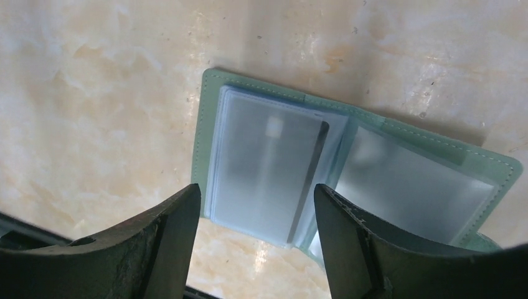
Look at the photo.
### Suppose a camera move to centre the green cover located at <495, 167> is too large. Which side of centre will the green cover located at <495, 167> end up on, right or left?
Left

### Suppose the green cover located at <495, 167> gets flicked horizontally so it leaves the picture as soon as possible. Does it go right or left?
Right

